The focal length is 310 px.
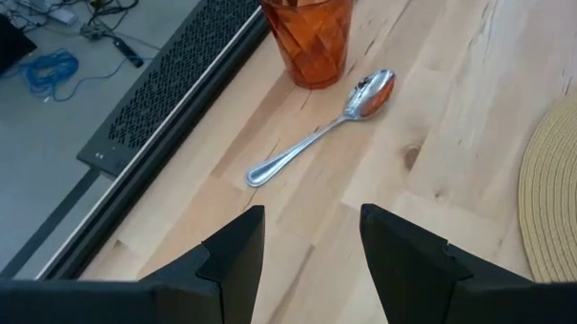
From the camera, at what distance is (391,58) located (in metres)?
0.35

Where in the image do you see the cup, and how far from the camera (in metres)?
[306, 35], 0.282 metres

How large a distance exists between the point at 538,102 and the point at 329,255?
9.84 inches

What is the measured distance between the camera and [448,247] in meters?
0.07

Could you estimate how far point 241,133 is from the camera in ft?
1.11

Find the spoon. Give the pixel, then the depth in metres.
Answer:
(322, 135), 0.321 metres

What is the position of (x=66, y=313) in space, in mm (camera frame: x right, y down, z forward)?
(-26, 18, 35)

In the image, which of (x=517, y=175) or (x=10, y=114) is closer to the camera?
(x=517, y=175)

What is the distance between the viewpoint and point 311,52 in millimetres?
302

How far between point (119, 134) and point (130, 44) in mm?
1330

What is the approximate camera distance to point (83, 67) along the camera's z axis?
170.4cm

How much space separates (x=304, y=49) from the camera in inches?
11.71

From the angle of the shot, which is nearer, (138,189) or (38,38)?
(138,189)

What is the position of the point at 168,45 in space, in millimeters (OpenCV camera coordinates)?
(-299, -291, 767)

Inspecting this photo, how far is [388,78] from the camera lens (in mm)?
307

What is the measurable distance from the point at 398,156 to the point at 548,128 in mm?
137

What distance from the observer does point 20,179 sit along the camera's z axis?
4.646 feet

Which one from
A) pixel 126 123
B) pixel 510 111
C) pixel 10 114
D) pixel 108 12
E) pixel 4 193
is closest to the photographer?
pixel 510 111

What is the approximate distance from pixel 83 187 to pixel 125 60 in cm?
74.1
